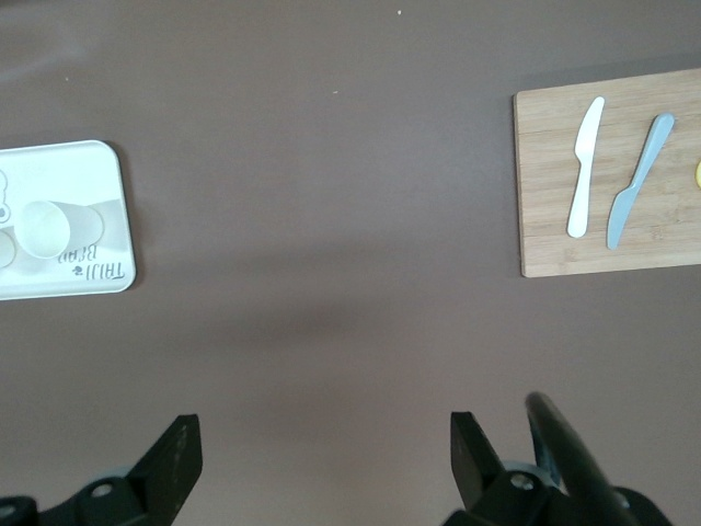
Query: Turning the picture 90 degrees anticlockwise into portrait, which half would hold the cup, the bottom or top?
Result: bottom
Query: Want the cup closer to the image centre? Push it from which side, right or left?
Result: left
